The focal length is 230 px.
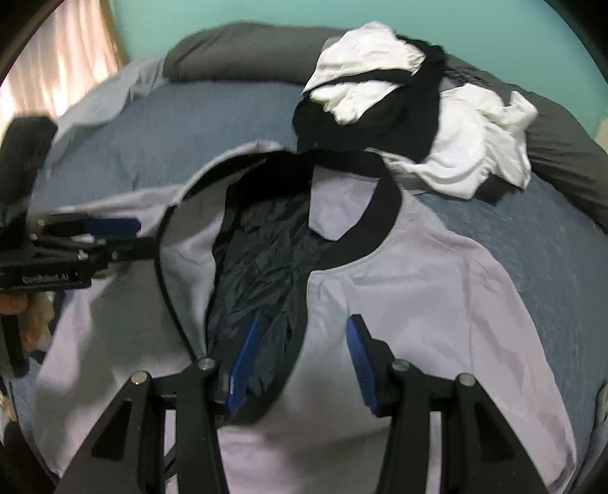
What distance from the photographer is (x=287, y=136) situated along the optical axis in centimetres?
39.0

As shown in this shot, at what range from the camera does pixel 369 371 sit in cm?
8.1

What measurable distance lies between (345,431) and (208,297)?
184 millimetres

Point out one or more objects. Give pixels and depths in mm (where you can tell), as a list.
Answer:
- curtain [57,57]
- lilac-grey jacket [436,304]: 202 mm

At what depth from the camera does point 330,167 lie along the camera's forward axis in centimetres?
28.1

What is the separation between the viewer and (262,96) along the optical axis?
0.497 m

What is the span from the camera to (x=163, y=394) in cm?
6.4

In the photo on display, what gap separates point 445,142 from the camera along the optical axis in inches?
11.28

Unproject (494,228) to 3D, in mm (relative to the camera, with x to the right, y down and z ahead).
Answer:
(304, -56, 279)

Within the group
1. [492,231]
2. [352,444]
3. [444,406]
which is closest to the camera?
[444,406]

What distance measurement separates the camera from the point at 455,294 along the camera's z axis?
20.6 cm

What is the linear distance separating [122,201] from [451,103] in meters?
0.588

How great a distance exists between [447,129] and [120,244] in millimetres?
455

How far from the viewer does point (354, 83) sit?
350 mm

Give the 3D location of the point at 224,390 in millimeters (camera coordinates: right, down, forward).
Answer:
(-28, 45, 70)

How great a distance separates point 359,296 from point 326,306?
0.034 metres

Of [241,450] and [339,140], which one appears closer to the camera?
[241,450]

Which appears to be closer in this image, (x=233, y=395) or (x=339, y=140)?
(x=233, y=395)
